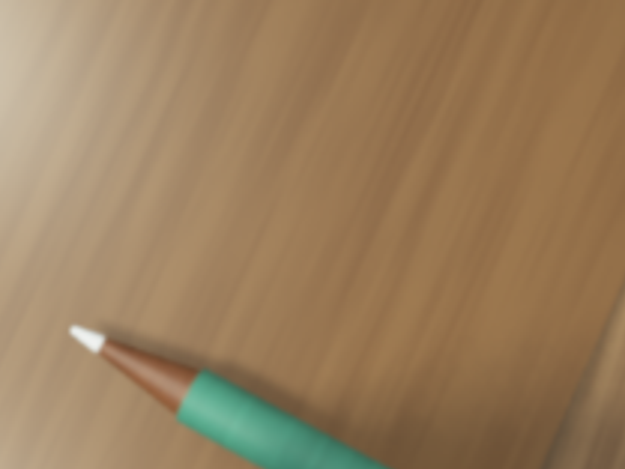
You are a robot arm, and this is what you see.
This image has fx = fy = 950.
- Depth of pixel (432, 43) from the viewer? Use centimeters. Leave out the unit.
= 16.9
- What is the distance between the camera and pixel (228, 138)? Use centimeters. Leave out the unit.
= 16.7
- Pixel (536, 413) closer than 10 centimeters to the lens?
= No
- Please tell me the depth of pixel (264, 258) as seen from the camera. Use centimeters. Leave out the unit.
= 16.3
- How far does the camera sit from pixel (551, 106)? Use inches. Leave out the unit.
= 6.5
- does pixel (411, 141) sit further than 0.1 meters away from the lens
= Yes
